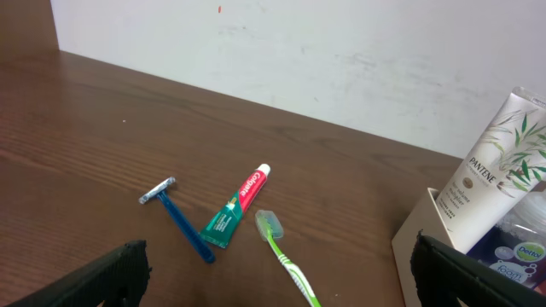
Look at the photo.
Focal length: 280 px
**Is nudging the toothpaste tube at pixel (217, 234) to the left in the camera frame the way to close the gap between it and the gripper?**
no

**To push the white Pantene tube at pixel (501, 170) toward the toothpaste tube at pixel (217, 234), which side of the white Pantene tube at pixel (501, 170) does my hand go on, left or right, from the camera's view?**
right

